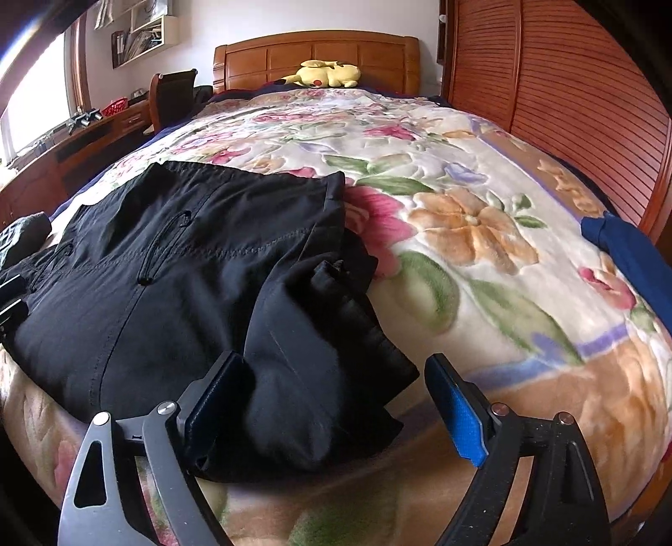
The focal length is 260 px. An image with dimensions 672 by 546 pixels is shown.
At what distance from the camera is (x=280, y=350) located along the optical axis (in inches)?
4.03

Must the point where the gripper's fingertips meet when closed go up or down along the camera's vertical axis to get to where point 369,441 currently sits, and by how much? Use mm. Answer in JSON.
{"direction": "down", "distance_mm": 22}

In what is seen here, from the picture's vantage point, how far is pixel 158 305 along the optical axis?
137 millimetres

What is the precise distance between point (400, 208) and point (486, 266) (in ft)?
0.361

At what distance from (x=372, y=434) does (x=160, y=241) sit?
0.206m

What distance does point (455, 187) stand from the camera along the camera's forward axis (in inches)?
12.30

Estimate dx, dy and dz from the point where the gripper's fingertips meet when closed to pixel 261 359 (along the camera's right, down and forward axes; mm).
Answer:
(-33, -4, -22)

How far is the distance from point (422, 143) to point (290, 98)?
1064 millimetres

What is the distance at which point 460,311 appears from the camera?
16.3 cm

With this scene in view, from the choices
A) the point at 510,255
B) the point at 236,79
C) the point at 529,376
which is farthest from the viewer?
the point at 236,79

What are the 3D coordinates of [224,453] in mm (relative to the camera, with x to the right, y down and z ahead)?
(-44, 68, 82)

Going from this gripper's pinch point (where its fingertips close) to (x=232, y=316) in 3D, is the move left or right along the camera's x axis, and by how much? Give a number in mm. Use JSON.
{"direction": "left", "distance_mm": 57}

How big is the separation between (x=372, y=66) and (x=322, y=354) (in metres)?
1.913

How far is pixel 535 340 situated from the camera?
141 mm

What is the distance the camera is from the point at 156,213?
222 mm

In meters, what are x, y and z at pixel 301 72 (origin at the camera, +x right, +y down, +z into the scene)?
(-0.197, -1.303, 1.165)

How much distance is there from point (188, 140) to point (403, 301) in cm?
87.4

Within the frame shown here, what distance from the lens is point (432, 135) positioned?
21.70 inches

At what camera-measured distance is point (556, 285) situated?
179mm

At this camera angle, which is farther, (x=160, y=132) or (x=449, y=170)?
(x=160, y=132)

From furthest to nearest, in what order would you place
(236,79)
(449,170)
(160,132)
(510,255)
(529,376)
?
(236,79)
(160,132)
(449,170)
(510,255)
(529,376)

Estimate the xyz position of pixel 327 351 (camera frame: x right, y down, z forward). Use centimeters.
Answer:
(-0.2, 2.4, 9.3)

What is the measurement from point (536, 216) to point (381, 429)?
13.85 inches

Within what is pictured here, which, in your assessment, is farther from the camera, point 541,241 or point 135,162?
point 135,162

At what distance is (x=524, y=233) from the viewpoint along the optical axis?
0.240 metres

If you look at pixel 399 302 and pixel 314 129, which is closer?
pixel 399 302

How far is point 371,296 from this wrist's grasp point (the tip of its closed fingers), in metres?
0.060
